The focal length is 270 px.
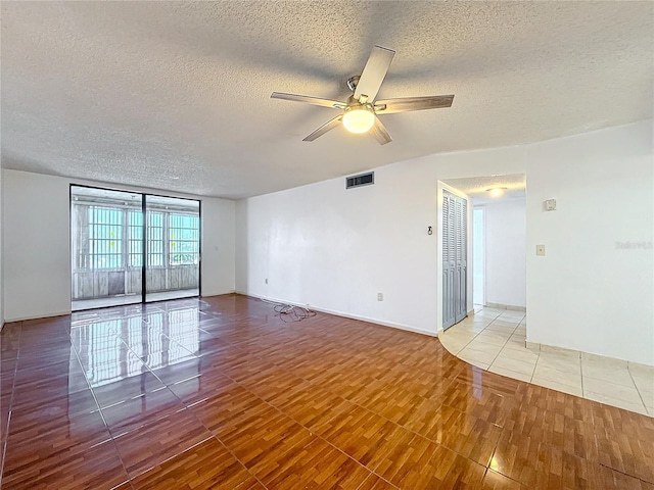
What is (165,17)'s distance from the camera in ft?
4.79

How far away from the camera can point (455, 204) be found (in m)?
4.45

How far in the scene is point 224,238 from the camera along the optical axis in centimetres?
739

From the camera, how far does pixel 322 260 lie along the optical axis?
5395 millimetres

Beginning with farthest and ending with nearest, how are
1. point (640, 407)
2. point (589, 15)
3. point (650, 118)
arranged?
point (650, 118) > point (640, 407) > point (589, 15)

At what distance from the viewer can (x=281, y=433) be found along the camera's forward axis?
1861mm

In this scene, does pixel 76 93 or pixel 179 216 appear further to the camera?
pixel 179 216

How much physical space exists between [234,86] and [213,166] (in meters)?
2.47

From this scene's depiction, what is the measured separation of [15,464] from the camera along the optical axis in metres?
1.59

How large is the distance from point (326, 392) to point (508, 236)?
5.11 meters

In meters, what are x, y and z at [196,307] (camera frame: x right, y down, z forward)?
(-2.70, 1.30, 5.70)

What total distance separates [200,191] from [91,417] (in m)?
5.03

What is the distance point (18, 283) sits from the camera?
4656 millimetres

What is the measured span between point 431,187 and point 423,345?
7.01 feet

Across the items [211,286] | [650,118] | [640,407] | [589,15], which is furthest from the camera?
[211,286]

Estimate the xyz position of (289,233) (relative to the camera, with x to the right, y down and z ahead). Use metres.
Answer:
(-0.83, -0.26, 6.11)

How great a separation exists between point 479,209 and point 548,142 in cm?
296

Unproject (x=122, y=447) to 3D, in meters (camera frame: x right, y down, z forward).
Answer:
(-1.29, 1.28, 1.73)

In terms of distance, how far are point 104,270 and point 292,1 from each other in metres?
7.59

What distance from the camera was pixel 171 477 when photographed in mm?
1492

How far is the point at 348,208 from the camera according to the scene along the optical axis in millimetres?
4930

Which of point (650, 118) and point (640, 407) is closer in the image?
point (640, 407)
